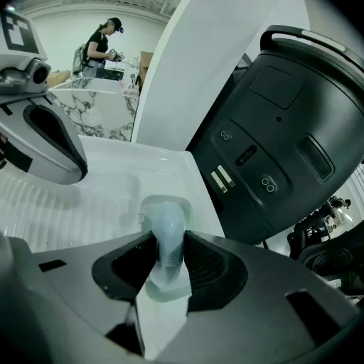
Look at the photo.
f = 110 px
- Can you tell me which is farther away, point (149, 163) or point (95, 223)?
= point (149, 163)
- Which of point (84, 239) and point (137, 151) is at the greater distance from the camera?
= point (137, 151)
- Less than 9 inches between the lens and point (205, 161)?
= no
- Of point (220, 180) and point (94, 195), is the latter farther from the camera?
= no
